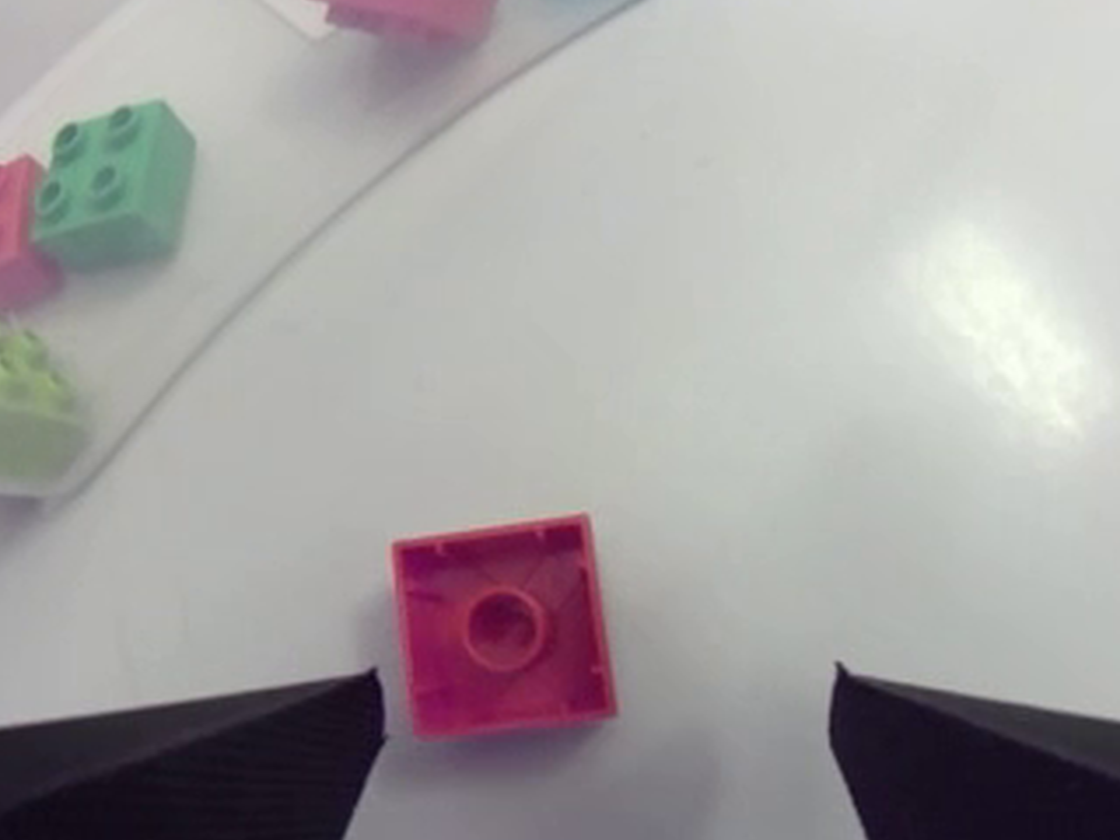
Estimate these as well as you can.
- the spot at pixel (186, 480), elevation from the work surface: 0.0 centimeters
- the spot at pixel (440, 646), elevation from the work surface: 1.7 centimeters
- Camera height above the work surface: 14.2 centimeters
